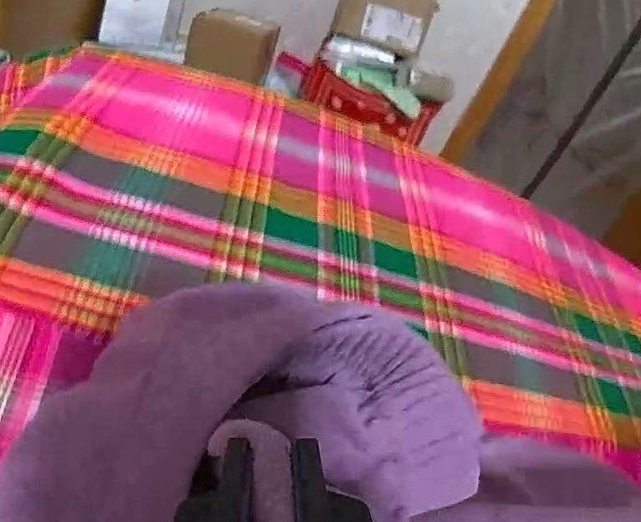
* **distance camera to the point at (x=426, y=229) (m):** 0.416
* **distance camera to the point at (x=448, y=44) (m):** 1.191
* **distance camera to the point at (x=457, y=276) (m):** 0.387
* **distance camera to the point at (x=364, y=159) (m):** 0.462
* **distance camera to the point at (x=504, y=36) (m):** 1.157
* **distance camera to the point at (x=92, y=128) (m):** 0.336
